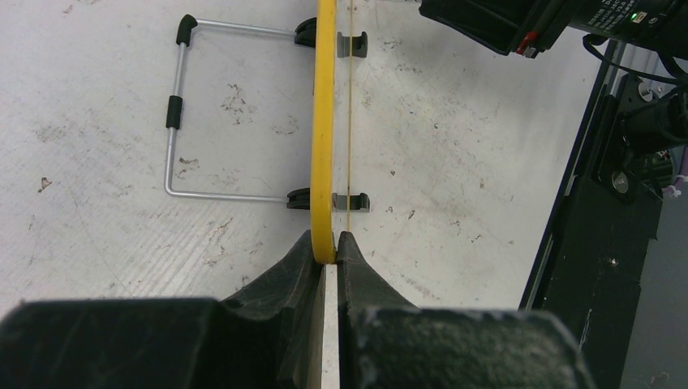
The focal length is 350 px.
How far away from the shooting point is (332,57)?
0.10m

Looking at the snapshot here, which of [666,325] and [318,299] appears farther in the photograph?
[666,325]

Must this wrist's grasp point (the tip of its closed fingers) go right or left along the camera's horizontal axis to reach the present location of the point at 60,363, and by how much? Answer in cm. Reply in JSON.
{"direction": "left", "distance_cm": 2.0}

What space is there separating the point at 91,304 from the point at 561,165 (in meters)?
0.49

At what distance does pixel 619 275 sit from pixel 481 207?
8.39 inches

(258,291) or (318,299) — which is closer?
(258,291)

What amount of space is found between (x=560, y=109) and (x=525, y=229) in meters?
0.17

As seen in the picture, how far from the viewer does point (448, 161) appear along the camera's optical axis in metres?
0.37

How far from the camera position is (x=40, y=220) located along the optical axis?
0.801ft

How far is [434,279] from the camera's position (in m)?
0.34

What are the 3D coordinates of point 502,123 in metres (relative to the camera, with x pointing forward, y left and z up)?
(0.407, -0.187, 0.088)

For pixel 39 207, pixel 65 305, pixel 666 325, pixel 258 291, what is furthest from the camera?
pixel 666 325

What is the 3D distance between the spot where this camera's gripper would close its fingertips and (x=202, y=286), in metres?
0.17

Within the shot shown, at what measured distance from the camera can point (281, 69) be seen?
32.7cm

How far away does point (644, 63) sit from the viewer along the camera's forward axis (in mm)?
522

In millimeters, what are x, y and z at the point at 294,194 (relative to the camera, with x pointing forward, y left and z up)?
(297, 40, 3)

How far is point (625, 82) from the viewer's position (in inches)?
19.25

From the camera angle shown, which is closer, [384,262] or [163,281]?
[163,281]

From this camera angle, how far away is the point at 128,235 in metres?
0.26

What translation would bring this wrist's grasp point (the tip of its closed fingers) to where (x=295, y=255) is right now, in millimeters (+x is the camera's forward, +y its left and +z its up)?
(-39, 9, -1)

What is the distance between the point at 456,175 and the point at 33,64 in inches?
14.85

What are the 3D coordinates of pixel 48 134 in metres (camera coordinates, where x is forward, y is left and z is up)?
(0.255, 0.216, 0.047)

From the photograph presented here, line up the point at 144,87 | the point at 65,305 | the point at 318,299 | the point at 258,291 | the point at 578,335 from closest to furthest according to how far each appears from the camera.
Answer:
the point at 65,305 < the point at 258,291 < the point at 318,299 < the point at 144,87 < the point at 578,335

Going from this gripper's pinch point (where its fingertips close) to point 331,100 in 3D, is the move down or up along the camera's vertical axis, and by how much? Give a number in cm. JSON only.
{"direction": "up", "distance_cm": 4.3}

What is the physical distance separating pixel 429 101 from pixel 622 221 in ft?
0.99

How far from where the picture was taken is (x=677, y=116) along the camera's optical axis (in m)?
0.41

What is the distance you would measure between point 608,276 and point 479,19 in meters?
0.35
